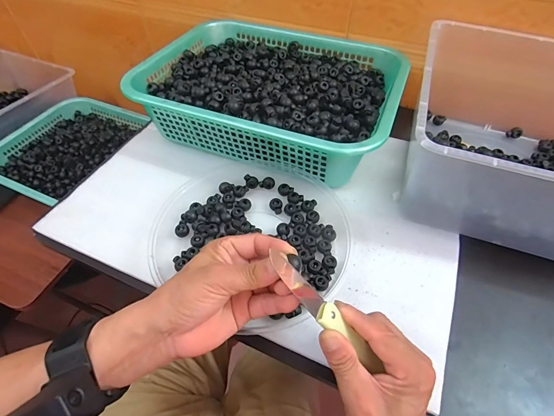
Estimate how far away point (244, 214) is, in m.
0.395
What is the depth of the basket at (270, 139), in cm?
52.0
